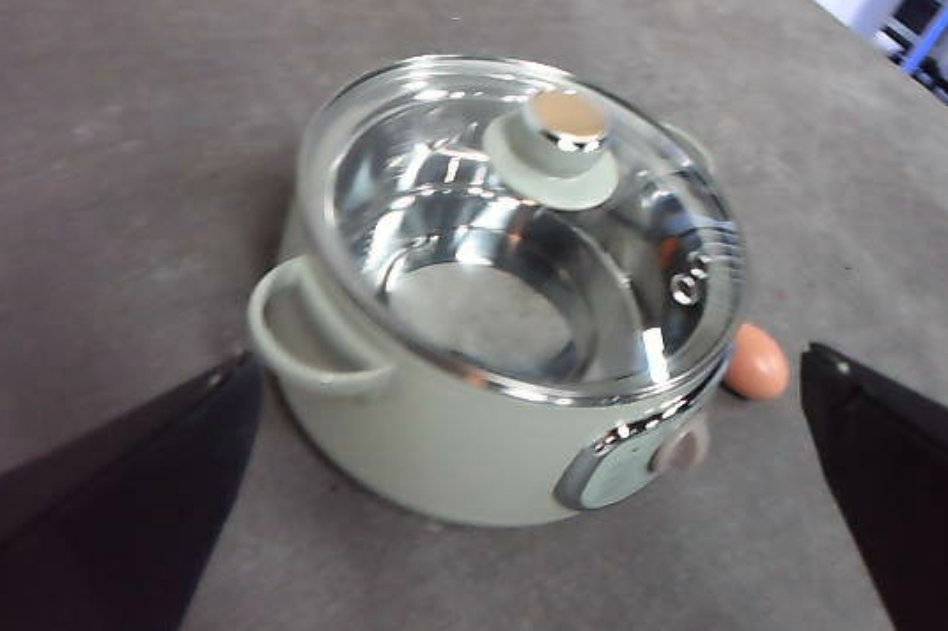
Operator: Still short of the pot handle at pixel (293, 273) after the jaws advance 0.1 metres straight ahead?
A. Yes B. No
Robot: A
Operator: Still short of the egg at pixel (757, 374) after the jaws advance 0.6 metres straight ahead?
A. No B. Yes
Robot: A
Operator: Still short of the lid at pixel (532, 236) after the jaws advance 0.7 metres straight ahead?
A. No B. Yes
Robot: A
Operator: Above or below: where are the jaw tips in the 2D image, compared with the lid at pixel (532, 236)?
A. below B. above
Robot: A
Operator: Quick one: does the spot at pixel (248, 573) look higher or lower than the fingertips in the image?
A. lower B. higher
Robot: A
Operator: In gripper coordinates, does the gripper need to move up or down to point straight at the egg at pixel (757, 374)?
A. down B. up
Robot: A
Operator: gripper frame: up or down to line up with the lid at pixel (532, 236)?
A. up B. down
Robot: B
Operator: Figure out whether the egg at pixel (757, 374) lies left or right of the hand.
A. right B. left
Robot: A
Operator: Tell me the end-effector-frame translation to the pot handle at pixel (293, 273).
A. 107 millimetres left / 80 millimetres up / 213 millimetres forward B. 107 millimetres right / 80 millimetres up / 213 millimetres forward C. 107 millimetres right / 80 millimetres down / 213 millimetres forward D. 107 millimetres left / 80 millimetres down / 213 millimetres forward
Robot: D
